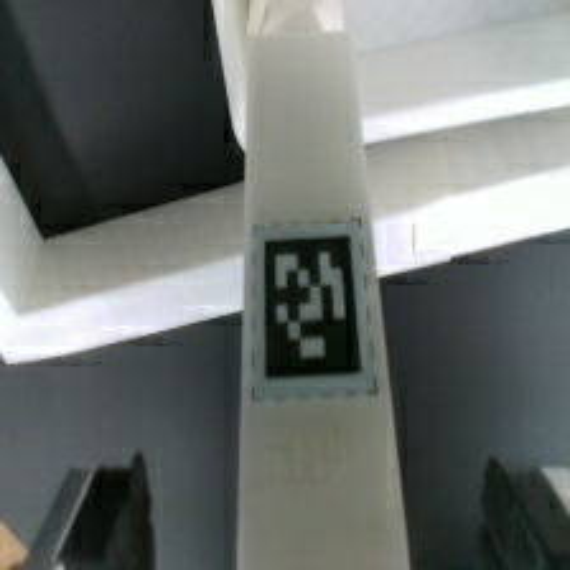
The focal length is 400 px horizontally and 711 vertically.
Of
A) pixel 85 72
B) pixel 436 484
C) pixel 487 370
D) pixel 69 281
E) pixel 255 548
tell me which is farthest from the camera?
pixel 436 484

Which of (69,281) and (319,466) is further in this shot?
(69,281)

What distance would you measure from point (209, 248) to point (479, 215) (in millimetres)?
119

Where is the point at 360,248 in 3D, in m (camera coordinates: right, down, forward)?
(0.016, -0.004, 0.093)

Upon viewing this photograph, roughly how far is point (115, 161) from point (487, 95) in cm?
16.4

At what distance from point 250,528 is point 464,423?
25.9 cm

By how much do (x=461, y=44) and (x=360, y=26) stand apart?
0.135 ft

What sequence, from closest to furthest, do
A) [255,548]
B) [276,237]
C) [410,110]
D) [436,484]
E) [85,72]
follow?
[255,548]
[276,237]
[410,110]
[85,72]
[436,484]

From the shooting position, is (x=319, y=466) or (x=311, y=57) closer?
(x=319, y=466)

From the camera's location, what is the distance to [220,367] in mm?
263

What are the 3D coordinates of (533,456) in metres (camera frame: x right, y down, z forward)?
(0.188, 0.076, 0.311)

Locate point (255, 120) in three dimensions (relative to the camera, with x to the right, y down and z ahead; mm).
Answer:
(-9, -24, 106)

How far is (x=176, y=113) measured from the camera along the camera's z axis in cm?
18.4

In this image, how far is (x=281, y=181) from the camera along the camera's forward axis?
100 mm

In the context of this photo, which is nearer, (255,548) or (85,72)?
(255,548)

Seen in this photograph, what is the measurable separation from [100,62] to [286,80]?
10.4 cm

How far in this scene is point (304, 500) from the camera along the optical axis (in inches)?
3.00

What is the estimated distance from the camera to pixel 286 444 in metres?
0.08

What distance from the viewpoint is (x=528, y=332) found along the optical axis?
9.79 inches

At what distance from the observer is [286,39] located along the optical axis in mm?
116

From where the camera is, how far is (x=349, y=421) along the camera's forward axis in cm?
8.1

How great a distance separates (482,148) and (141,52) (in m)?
0.15

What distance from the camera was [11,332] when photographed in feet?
0.66
